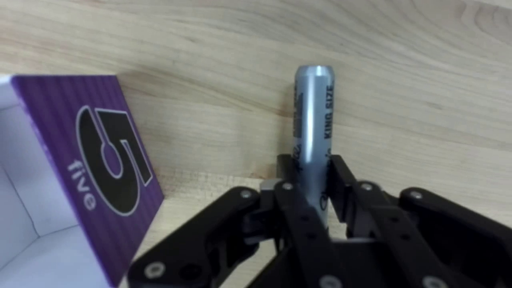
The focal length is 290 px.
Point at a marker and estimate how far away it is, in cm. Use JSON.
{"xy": [314, 108], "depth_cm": 14.9}
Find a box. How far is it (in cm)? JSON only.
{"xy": [115, 160], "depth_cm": 13.4}
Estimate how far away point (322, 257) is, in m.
0.078
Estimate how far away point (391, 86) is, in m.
0.181
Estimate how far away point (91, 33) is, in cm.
15.9
